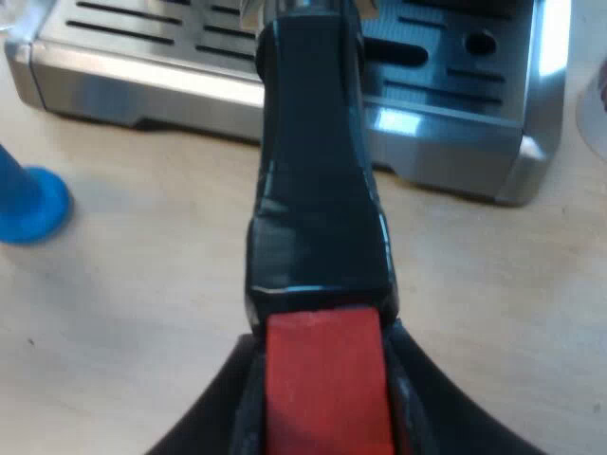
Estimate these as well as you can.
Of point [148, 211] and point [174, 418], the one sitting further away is point [148, 211].
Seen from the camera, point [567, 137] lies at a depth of 38.0 cm.
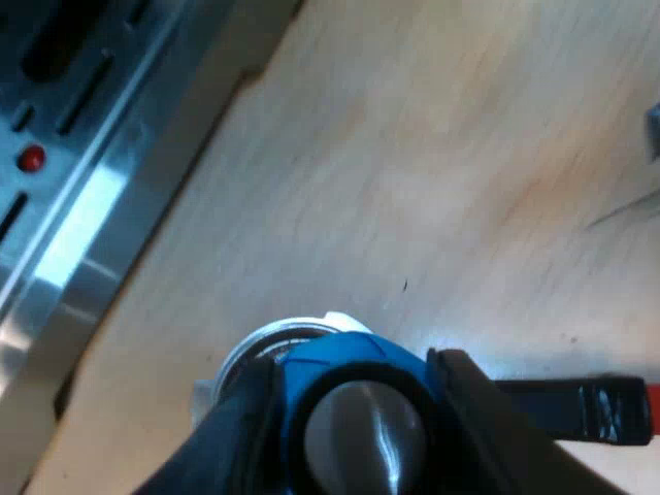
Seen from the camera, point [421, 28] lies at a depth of 29.5 cm.
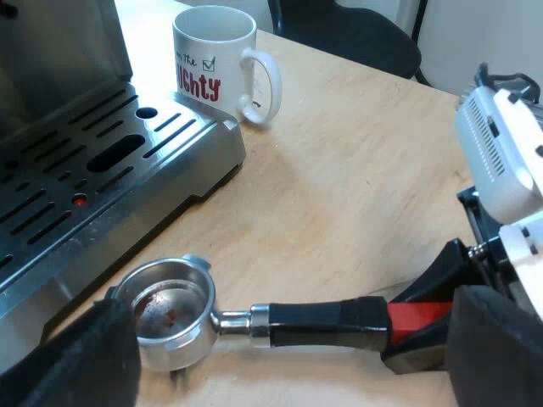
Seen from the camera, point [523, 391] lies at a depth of 8.9 cm.
